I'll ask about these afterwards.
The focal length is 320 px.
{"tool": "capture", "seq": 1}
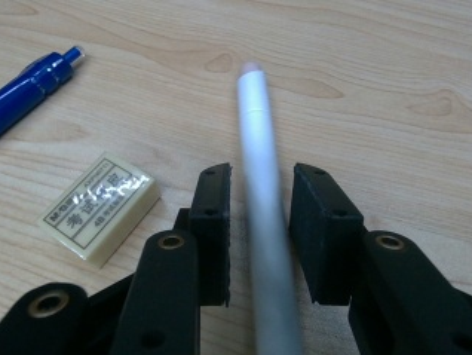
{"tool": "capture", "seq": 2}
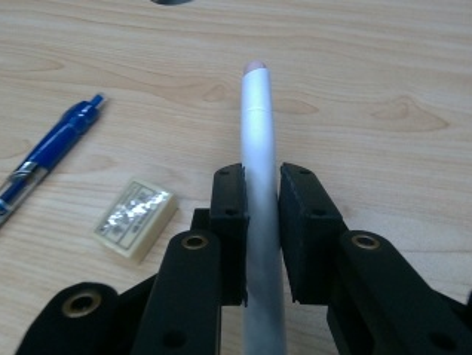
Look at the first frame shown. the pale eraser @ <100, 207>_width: 3.1 cm
